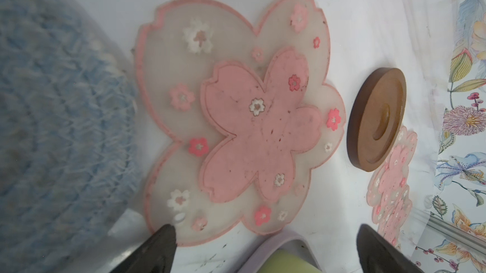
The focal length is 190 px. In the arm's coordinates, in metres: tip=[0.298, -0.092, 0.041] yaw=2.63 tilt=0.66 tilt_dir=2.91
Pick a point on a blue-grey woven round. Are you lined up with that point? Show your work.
Blue-grey woven round: at (58, 111)
Spot straight below the gripper: (232, 202)
Error right in the picture: about -0.062 m
Error up in the picture: about 0.064 m
Picture right, in the arm's axes = (cos(yaw), sin(yaw)) = (cos(2.63), sin(2.63)) = (-0.872, 0.490)
Picture up, in the arm's axes = (-sin(yaw), cos(yaw)) = (-0.490, -0.872)
Move = error right * picture right + error up * picture up = -0.062 * (-0.872, 0.490) + 0.064 * (-0.490, -0.872) = (0.023, -0.086) m
Goal = tip + move = (0.298, -0.092) + (0.023, -0.086) = (0.321, -0.178) m
Length of the move = sqrt(0.023^2 + (-0.086)^2) = 0.089 m
Lined up (within 0.02 m)? 0.089 >= 0.02, so no
